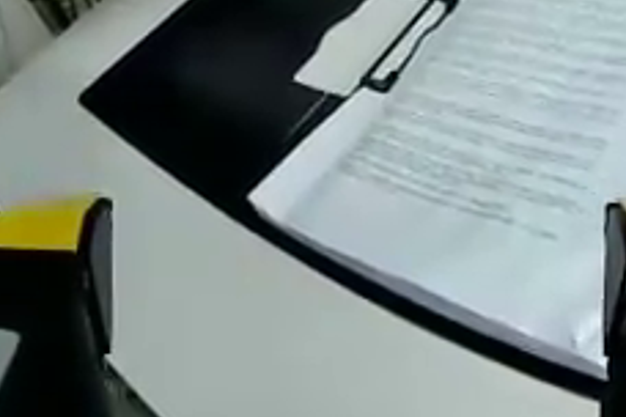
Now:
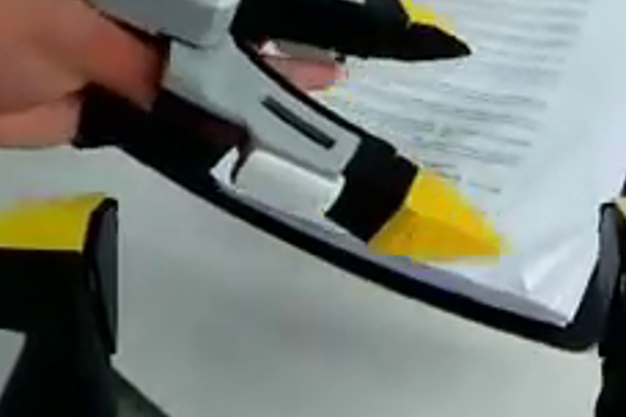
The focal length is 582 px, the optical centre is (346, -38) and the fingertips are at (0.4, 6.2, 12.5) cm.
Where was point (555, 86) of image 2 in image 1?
[614, 124]
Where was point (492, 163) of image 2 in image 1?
[547, 205]
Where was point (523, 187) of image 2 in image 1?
[578, 234]
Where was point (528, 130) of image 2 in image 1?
[585, 170]
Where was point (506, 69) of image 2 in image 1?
[564, 104]
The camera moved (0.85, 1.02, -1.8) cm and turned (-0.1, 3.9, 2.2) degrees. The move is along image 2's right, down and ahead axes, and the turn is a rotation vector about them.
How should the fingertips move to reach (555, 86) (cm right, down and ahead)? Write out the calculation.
Same point in image 1: (614, 124)
Lens distortion: too large to triangulate
Depth ≈ 29.4 cm
Right of the camera ≈ 11.3 cm
Down from the camera ≈ 6.7 cm
Offset = (right, down, depth) - fingertips = (11.3, 6.7, 29.4) - (0.4, 6.2, 12.5) = (10.9, 0.5, 16.9) cm
Between the fingers? no
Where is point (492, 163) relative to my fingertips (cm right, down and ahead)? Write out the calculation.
Same point in image 1: (547, 205)
Lens distortion: too large to triangulate
Depth ≈ 26.6 cm
Right of the camera ≈ 7.1 cm
Down from the camera ≈ 9.8 cm
Offset = (right, down, depth) - fingertips = (7.1, 9.8, 26.6) - (0.4, 6.2, 12.5) = (6.7, 3.6, 14.1) cm
Between the fingers? no
